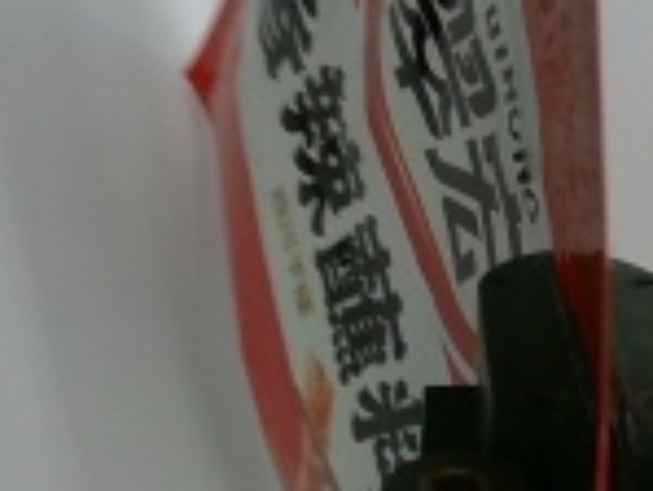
Query: At what distance from the camera does the spot at pixel 387,317 appear, in inches?
Result: Roughly 6.3 inches.
Query: which of the spot at pixel 173,133 and the spot at pixel 418,142 does the camera see from farther away
Result: The spot at pixel 173,133 is further away.
Query: Please report the distance between the lens and the packet @ 431,76. Measure in inches.
Result: Around 4.9 inches.
Query: Depth of the spot at pixel 387,129 minus depth of the spot at pixel 620,339, in inches?
Result: Just about 2.4 inches.
Query: Say the depth of the spot at pixel 624,50. Measure in inches.
Result: It's 12.3 inches away.
Query: Compute the depth of the spot at pixel 159,107 in camera coordinates. Measure in inches.
Result: Estimated at 10.9 inches.
Query: Distance, the packet @ 431,76 to the spot at pixel 620,339, in inches?
Result: It's about 2.0 inches.
Query: How long would a straight line from the spot at pixel 173,133 to the spot at pixel 624,50 be, in inches?
Result: Just about 5.9 inches.
